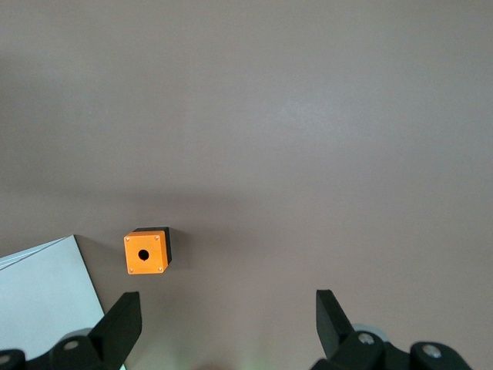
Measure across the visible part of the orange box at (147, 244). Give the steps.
Actual span ≈ 8.8 cm
Endpoints: (146, 228), (149, 273)
Apparent span = sqrt((149 - 146)^2 + (273 - 228)^2) = 45 px
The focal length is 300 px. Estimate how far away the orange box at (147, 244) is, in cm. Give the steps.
Distance = focal length * actual span / apparent span = 300 * 8.8 / 45 = 58.7 cm
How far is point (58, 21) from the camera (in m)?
0.587
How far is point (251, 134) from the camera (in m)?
0.606
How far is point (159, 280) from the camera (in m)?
0.657
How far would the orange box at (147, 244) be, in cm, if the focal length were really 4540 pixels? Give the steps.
Distance = focal length * actual span / apparent span = 4540 * 8.8 / 45 = 887.8 cm
